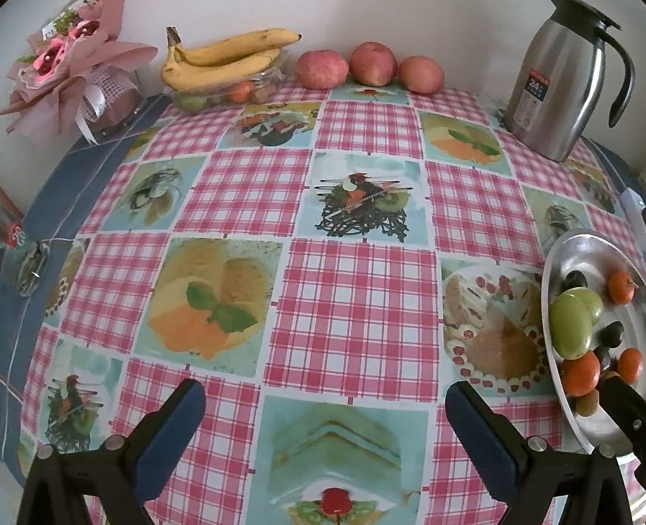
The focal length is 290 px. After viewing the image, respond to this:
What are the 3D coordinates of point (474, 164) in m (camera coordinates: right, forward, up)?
(0.173, 0.290, 0.118)

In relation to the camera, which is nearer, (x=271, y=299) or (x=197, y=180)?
(x=271, y=299)

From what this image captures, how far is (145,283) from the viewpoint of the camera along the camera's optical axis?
0.745ft

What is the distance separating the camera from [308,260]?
0.758ft

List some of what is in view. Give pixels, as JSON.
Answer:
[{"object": "pink bouquet", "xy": [69, 74]}, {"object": "plate", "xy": [610, 433]}, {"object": "steel thermos jug", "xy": [558, 83]}, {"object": "glass mug", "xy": [3, 257]}]

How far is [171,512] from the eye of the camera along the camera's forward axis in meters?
0.125

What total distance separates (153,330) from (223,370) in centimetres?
7.5

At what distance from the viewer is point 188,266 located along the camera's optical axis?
0.767 feet

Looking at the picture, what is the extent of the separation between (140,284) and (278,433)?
17.9 centimetres

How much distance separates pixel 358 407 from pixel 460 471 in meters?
0.088

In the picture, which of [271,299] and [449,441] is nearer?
[449,441]

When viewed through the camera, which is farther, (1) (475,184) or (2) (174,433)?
(1) (475,184)

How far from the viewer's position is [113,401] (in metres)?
0.171

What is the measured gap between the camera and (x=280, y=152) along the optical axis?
30.4 centimetres

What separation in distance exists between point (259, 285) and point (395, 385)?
12.6 cm

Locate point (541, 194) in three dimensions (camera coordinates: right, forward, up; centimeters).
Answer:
(26.1, 27.0, 9.2)

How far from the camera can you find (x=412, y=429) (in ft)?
0.526

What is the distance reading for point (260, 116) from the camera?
0.349 meters
